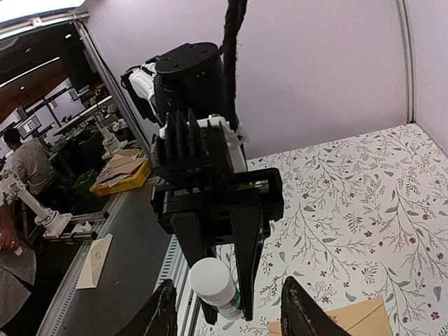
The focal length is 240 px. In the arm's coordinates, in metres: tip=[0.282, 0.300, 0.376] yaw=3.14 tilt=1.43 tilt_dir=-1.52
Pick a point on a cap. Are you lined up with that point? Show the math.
Cap: at (211, 279)
Where the gripper would land if lowered vertically: (231, 292)
Error right in the image ≈ -0.009 m
Error up in the image ≈ 0.007 m
Image right, in the arm's axes = (cos(yaw), sin(yaw)) = (cos(3.14), sin(3.14)) = (-1.000, 0.002)
Image up, in the arm's axes = (-sin(yaw), cos(yaw)) = (-0.002, -1.000)
Move = error right × image right + error up × image up = -0.009 × (-1.000, 0.002) + 0.007 × (-0.002, -1.000) = (0.009, -0.007) m
Target = tip + move = (0.282, 0.300) + (0.009, -0.007) = (0.291, 0.293) m
Length of the move = √(0.009² + (-0.007)²) = 0.011 m
Lined up (within 0.02 m)? 0.011 < 0.02, so yes
